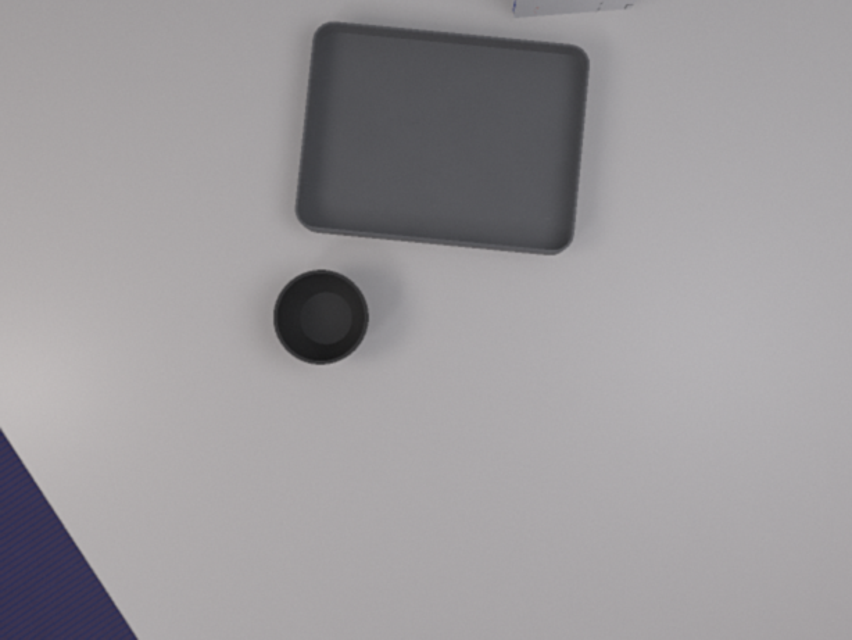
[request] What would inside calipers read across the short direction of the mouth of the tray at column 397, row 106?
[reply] 20.8 cm.
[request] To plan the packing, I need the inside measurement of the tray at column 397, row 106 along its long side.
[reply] 27.8 cm.
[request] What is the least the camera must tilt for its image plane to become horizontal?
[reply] 2°.
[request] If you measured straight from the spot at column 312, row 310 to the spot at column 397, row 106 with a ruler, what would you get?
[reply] 23.0 cm.
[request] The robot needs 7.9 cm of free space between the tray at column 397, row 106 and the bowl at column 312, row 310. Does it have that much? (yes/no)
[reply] No.
